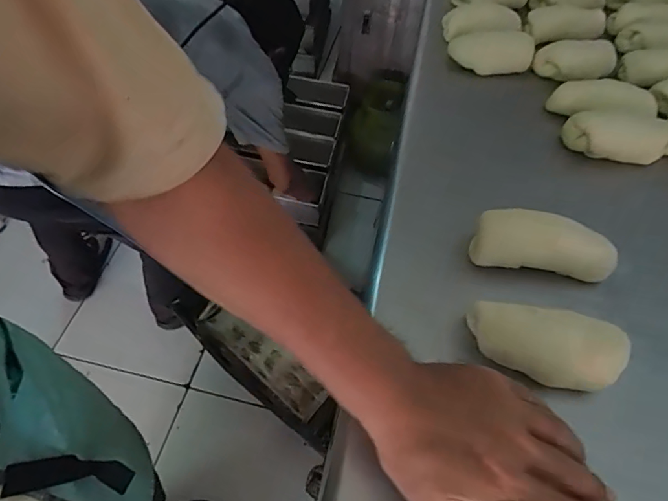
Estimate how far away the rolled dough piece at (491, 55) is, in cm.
64.9
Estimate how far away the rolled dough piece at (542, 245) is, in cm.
44.3
